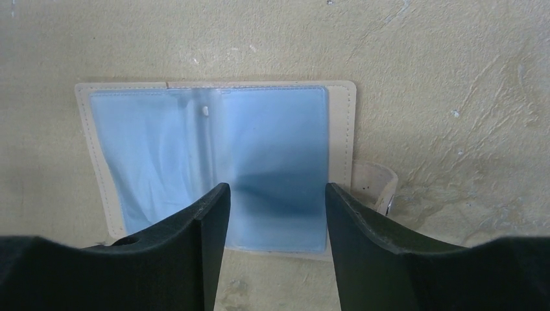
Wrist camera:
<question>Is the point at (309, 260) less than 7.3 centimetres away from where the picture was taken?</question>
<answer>no</answer>
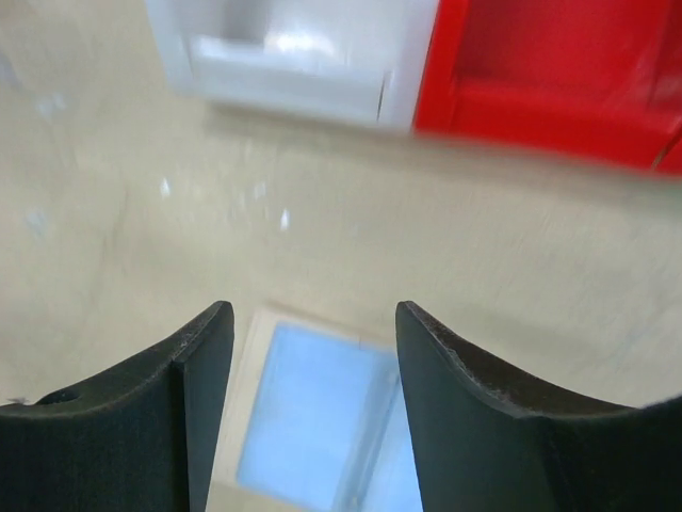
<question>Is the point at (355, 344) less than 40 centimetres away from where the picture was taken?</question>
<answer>yes</answer>
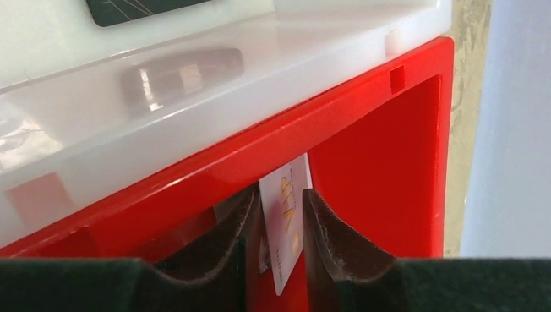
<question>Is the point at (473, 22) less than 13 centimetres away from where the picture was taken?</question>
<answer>no</answer>
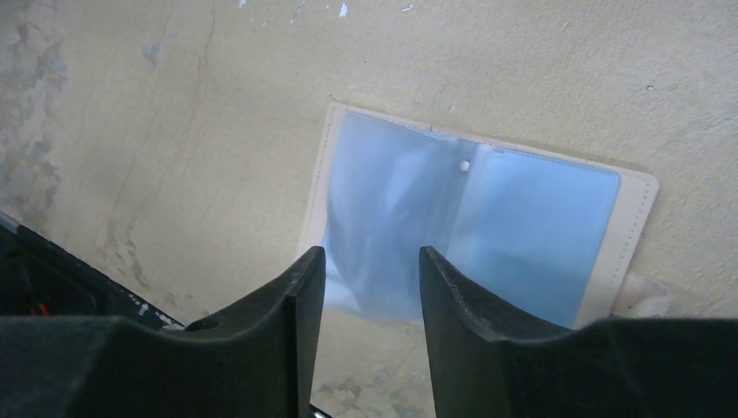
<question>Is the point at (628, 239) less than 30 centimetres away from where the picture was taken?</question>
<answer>yes</answer>
